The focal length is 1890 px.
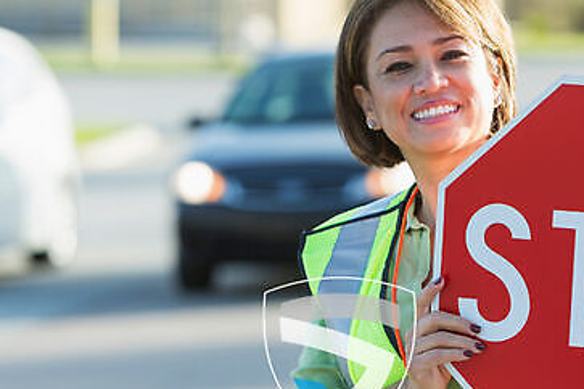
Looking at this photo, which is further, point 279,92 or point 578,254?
point 279,92

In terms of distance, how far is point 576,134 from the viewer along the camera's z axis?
93.8 inches

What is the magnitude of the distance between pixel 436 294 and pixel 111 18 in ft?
156

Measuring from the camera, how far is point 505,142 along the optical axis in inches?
94.8

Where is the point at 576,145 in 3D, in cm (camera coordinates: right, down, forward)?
(36, -6, 238)

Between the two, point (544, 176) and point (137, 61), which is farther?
point (137, 61)

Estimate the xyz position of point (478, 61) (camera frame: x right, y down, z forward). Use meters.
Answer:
(0.27, -0.19, 2.74)

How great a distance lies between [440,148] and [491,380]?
440 millimetres

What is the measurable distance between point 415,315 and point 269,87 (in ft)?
35.3

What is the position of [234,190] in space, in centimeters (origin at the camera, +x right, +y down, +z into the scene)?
(-37, -3, 1213)

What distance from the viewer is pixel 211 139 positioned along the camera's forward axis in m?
12.6

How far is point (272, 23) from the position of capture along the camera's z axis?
200 feet

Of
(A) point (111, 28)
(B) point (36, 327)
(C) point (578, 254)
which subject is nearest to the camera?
(C) point (578, 254)

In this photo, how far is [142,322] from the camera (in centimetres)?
1112

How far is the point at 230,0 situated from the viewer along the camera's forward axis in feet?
190

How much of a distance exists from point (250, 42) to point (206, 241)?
41.9m

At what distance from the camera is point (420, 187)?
2.75 meters

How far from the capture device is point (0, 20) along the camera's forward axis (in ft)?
215

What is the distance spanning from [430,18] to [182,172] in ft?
31.4

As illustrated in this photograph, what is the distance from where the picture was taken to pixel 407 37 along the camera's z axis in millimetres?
2740

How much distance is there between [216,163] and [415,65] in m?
9.50

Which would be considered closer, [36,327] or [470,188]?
[470,188]

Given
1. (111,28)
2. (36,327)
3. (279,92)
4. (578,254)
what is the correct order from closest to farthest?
(578,254), (36,327), (279,92), (111,28)
